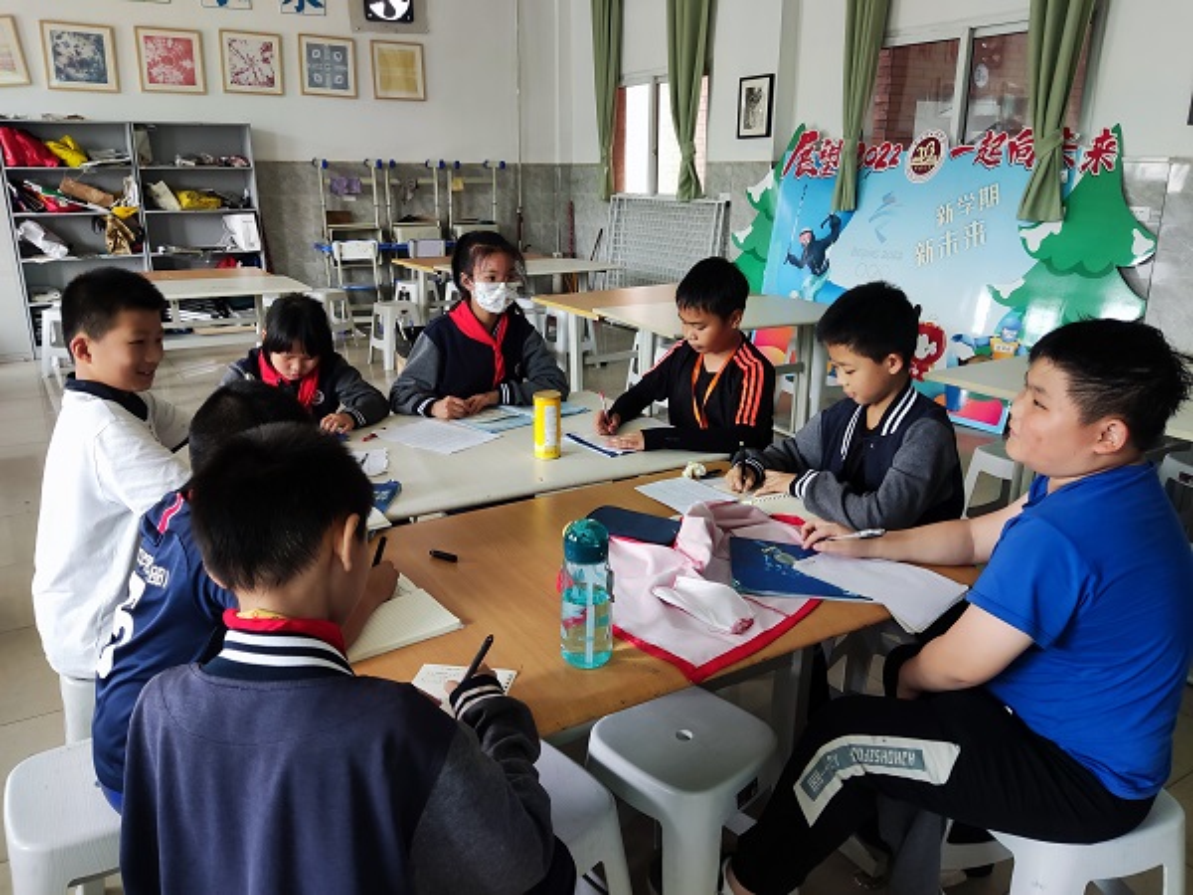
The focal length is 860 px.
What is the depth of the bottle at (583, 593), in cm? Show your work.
Edge pixels: (586, 517), (586, 669)
True size ≈ 23.4 cm
Apparent size = 669 - 517 = 152 px
Distance = focal length · true size / apparent size = 860 · 23.4 / 152 = 132.4 cm
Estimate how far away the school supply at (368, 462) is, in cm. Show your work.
Edge pixels: (352, 452), (388, 452)
True size ≈ 9.7 cm
Apparent size = 388 - 352 = 36 px
Distance = focal length · true size / apparent size = 860 · 9.7 / 36 = 231.7 cm
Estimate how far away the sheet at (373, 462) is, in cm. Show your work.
Edge pixels: (352, 452), (388, 452)
True size ≈ 9.7 cm
Apparent size = 388 - 352 = 36 px
Distance = focal length · true size / apparent size = 860 · 9.7 / 36 = 231.7 cm
